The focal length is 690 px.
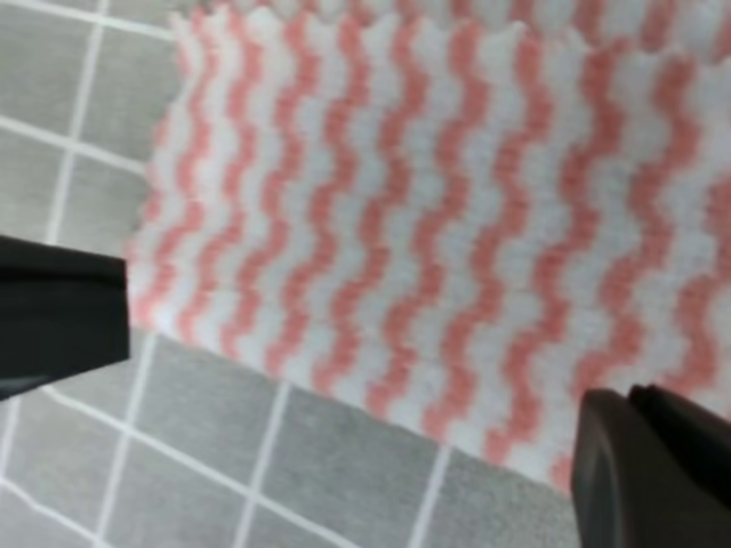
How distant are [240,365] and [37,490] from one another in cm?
9.4

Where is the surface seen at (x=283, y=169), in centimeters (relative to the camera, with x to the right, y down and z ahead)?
(-1.9, -3.3, 18.6)

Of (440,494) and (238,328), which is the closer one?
(440,494)

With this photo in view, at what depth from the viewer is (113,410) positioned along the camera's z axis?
21.6 cm

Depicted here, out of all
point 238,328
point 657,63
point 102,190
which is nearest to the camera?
point 657,63

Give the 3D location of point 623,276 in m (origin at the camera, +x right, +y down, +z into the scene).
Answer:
(0.058, -0.004, 0.152)

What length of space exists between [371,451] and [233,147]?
0.297 ft

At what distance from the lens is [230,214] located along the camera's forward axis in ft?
0.637

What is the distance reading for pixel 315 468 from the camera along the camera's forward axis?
0.187m

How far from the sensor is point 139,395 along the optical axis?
212 millimetres

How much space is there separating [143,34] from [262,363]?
0.338 ft

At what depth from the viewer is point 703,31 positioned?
14.4 centimetres

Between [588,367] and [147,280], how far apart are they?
0.416 feet

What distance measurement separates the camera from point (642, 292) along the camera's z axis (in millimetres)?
150

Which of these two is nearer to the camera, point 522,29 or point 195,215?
point 522,29

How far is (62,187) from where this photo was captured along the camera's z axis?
222 millimetres

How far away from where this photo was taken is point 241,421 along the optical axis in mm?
196

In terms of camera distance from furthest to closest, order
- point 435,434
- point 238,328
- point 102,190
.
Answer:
point 102,190
point 238,328
point 435,434

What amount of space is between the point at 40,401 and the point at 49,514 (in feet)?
0.123

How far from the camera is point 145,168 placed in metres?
0.207

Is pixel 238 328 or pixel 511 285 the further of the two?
pixel 238 328

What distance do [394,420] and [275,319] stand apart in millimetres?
42

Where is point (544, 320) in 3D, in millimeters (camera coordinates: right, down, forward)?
(43, 6, 159)
